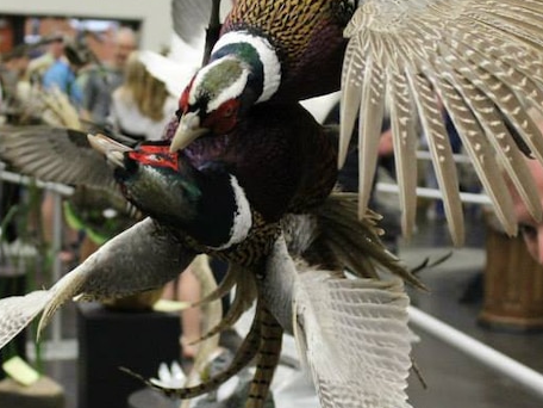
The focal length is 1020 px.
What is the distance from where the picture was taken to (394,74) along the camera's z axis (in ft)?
2.37

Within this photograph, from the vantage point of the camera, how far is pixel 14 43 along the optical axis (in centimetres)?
879

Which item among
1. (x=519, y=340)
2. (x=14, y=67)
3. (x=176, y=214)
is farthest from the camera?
(x=14, y=67)

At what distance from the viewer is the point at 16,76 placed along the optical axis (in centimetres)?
477

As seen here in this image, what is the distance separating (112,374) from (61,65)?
10.9 ft

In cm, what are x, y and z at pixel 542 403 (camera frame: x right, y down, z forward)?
(106, 78, 403)

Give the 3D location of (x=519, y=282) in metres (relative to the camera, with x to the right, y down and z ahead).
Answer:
(1.25, 0.39, 5.19)

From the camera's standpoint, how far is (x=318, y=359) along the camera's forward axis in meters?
0.86

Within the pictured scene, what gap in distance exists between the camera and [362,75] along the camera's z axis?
0.73 m

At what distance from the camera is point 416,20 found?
2.45 ft

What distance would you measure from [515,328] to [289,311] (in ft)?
14.6

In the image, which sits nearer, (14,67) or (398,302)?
(398,302)

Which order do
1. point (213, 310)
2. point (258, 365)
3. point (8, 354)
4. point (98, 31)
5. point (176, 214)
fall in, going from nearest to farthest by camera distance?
point (176, 214) < point (258, 365) < point (213, 310) < point (8, 354) < point (98, 31)

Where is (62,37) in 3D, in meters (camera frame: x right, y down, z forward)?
(-1.14, -0.91, 5.53)

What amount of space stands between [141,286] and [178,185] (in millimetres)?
164

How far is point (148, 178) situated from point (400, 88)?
0.80ft

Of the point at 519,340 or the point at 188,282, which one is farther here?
the point at 519,340

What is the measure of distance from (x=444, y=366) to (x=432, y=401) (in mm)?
484

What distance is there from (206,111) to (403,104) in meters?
0.19

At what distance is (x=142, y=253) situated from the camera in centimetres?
96

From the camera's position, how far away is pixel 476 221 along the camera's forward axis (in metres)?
7.26

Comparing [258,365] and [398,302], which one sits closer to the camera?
[398,302]

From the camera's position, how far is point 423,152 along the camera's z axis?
545 cm
